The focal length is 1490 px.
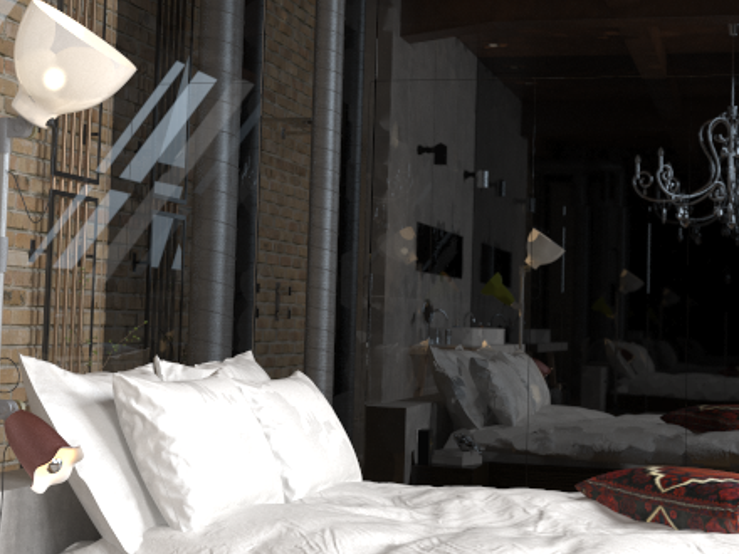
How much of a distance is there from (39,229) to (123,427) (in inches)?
28.8

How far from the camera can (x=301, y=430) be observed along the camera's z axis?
14.6 feet

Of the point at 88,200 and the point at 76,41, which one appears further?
the point at 88,200

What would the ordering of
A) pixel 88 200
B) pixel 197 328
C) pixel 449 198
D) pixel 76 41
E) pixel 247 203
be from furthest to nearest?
pixel 449 198 → pixel 247 203 → pixel 197 328 → pixel 88 200 → pixel 76 41

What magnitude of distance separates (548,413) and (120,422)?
10.2 feet

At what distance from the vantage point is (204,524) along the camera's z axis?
11.8 ft

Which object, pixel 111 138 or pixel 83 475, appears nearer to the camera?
pixel 83 475

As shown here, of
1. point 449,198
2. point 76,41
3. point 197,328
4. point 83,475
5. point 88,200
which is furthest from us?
point 449,198

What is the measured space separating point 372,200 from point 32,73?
369 centimetres

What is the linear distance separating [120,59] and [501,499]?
6.12 ft

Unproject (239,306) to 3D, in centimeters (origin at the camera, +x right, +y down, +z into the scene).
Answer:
(-50, 11, 567)

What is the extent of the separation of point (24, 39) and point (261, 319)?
380cm

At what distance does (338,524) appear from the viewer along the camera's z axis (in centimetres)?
368

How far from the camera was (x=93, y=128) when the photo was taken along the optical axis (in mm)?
4382

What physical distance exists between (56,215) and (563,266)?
9.32ft

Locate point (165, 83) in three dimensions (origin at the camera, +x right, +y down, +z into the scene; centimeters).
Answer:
(-68, -64, 491)

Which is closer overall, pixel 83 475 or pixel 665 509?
pixel 83 475

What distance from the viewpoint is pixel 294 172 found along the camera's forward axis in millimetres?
6752

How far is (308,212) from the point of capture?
6.73 meters

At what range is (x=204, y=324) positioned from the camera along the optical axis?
17.4 ft

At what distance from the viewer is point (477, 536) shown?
3623mm

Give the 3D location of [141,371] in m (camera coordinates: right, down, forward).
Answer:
(-0.64, 0.27, 4.20)

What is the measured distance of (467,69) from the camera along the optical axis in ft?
21.5
